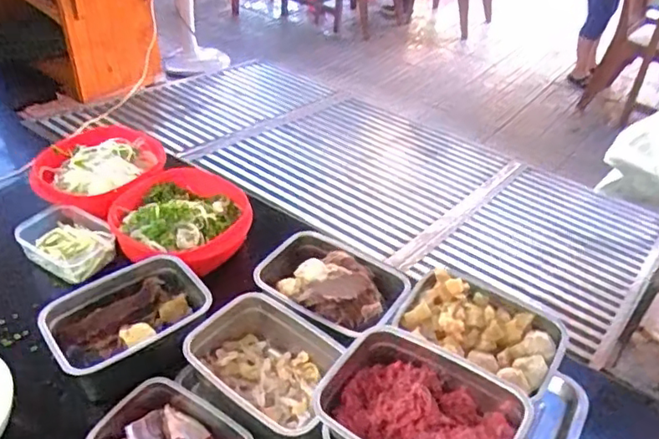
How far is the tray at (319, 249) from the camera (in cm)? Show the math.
Endpoints: (269, 254), (392, 318)
True size ≈ 21.3 cm
Size in pixels = √((392 - 269)² + (318 - 254)²) = 139 px
Focal length ≈ 590 px
Distance from the camera = focal length × true size / size in pixels = 590 × 21.3 / 139 = 90.4 cm
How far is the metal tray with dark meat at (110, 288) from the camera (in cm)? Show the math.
Endpoints: (49, 350), (201, 280)
True size ≈ 24.1 cm
Size in pixels = √((201 - 49)² + (350 - 280)²) = 167 px
Distance from the camera = focal length × true size / size in pixels = 590 × 24.1 / 167 = 85.1 cm
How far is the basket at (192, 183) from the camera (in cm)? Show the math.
Endpoints: (106, 220), (253, 220)
True size ≈ 25.5 cm
Size in pixels = 253 - 106 = 147 px
Distance from the camera = focal length × true size / size in pixels = 590 × 25.5 / 147 = 102.3 cm
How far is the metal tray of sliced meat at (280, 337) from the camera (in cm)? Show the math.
Endpoints: (183, 342), (320, 436)
True size ≈ 22.8 cm
Size in pixels = √((320 - 183)² + (436 - 342)²) = 166 px
Distance from the camera = focal length × true size / size in pixels = 590 × 22.8 / 166 = 81.0 cm
